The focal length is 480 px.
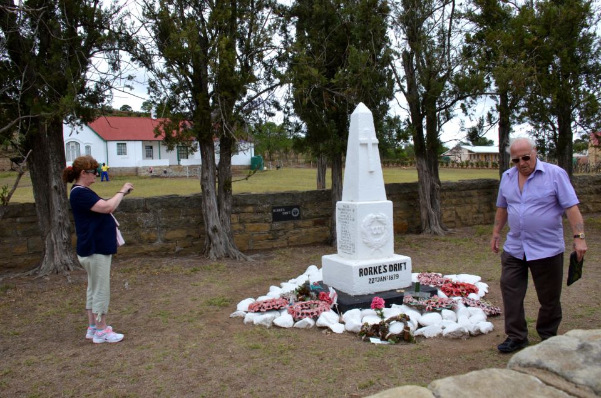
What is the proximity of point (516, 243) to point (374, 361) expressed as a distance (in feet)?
4.65

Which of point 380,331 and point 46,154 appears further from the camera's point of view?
point 46,154

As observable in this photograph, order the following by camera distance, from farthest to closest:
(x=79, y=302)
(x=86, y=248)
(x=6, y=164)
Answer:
(x=6, y=164)
(x=79, y=302)
(x=86, y=248)

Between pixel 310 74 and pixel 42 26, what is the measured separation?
4.02 metres

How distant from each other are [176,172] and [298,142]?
2590cm

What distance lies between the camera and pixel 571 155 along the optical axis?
12.0m

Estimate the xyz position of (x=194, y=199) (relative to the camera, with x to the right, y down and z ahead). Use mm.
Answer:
(-1893, 17, 8484)

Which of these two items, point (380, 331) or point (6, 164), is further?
point (6, 164)

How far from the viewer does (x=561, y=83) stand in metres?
10.7

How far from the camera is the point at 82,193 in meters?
4.08

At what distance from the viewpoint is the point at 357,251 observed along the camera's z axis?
5.46 m

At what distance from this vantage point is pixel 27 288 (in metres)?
6.23

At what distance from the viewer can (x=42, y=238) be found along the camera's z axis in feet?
23.2

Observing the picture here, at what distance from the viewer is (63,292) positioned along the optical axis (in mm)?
6031

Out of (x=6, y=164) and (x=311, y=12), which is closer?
(x=311, y=12)

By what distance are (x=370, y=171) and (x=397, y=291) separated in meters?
1.42

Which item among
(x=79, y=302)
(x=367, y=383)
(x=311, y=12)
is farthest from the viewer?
(x=311, y=12)

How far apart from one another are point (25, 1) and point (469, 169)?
33.6m

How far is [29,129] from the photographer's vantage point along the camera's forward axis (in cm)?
657

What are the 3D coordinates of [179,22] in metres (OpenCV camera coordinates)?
(-1.91, -2.79, 7.51)

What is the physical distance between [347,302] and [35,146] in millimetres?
5228

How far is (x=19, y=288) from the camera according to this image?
6.25 metres

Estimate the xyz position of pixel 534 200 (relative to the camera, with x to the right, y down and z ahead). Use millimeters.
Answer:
(1738, 12, 3525)
